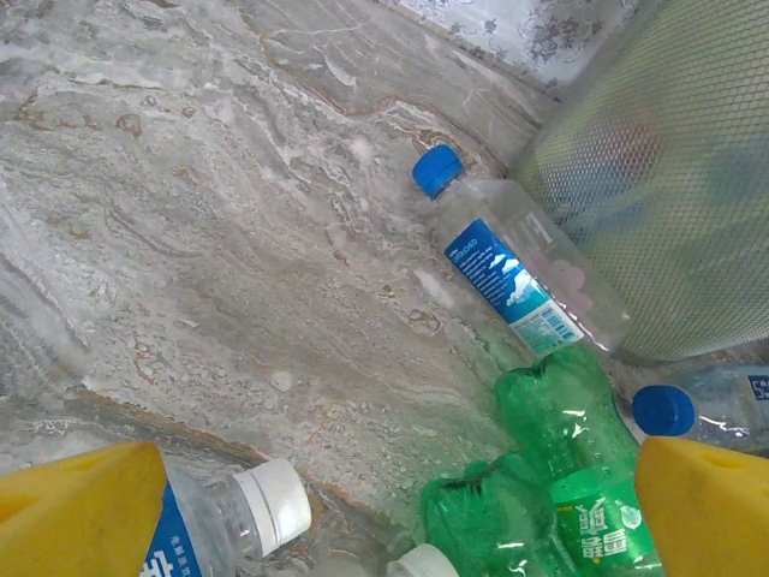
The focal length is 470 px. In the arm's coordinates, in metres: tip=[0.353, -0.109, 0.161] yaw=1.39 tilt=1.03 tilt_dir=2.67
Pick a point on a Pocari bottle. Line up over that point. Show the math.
Pocari bottle: pixel (236, 517)
Spot straight below the gripper: (281, 506)
Offset right in the picture ≈ -0.016 m
Offset up in the picture ≈ -0.004 m
Picture right, in the arm's axes = (cos(yaw), sin(yaw)) = (cos(1.39), sin(1.39)) = (0.180, 0.984)
Picture up, in the arm's axes = (-sin(yaw), cos(yaw)) = (-0.984, 0.180)
Move = offset right × picture right + offset up × picture up = -0.016 × (0.180, 0.984) + (-0.004) × (-0.984, 0.180) = (0.001, -0.016) m
Goal = tip + move = (0.353, -0.109) + (0.001, -0.016) = (0.354, -0.125) m
Length of the move = √(0.001² + (-0.016)²) = 0.016 m
Lined up before moving (within 0.02 m)? 0.016 < 0.02, so yes
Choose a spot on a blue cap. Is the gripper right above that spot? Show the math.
Blue cap: pixel (439, 165)
Spot straight below the gripper: (281, 506)
Offset right in the picture ≈ 0.074 m
Offset up in the picture ≈ 0.196 m
Picture right, in the arm's axes = (cos(yaw), sin(yaw)) = (cos(1.39), sin(1.39)) = (0.180, 0.984)
Picture up, in the arm's axes = (-sin(yaw), cos(yaw)) = (-0.984, 0.180)
Move = offset right × picture right + offset up × picture up = 0.074 × (0.180, 0.984) + 0.196 × (-0.984, 0.180) = (-0.180, 0.108) m
Goal = tip + move = (0.353, -0.109) + (-0.180, 0.108) = (0.173, -0.001) m
Length of the move = √((-0.180)² + 0.108²) = 0.210 m
Lined up (within 0.02 m)? 0.210 ≥ 0.02, so no
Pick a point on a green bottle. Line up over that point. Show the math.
Green bottle: pixel (489, 519)
Spot straight below the gripper: (281, 506)
Offset right in the picture ≈ 0.088 m
Offset up in the picture ≈ -0.001 m
Picture right, in the arm's axes = (cos(yaw), sin(yaw)) = (cos(1.39), sin(1.39)) = (0.180, 0.984)
Picture up, in the arm's axes = (-sin(yaw), cos(yaw)) = (-0.984, 0.180)
Move = offset right × picture right + offset up × picture up = 0.088 × (0.180, 0.984) + (-0.001) × (-0.984, 0.180) = (0.017, 0.086) m
Goal = tip + move = (0.353, -0.109) + (0.017, 0.086) = (0.370, -0.023) m
Length of the move = √(0.017² + 0.086²) = 0.088 m
Lined up before moving (within 0.02 m)? 0.088 ≥ 0.02, so no
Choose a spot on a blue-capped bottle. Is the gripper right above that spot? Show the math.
Blue-capped bottle: pixel (498, 237)
Spot straight below the gripper: (281, 506)
Offset right in the picture ≈ 0.105 m
Offset up in the picture ≈ 0.144 m
Picture right, in the arm's axes = (cos(yaw), sin(yaw)) = (cos(1.39), sin(1.39)) = (0.180, 0.984)
Picture up, in the arm's axes = (-sin(yaw), cos(yaw)) = (-0.984, 0.180)
Move = offset right × picture right + offset up × picture up = 0.105 × (0.180, 0.984) + 0.144 × (-0.984, 0.180) = (-0.123, 0.129) m
Goal = tip + move = (0.353, -0.109) + (-0.123, 0.129) = (0.230, 0.020) m
Length of the move = √((-0.123)² + 0.129²) = 0.178 m
Lined up (within 0.02 m)? 0.178 ≥ 0.02, so no
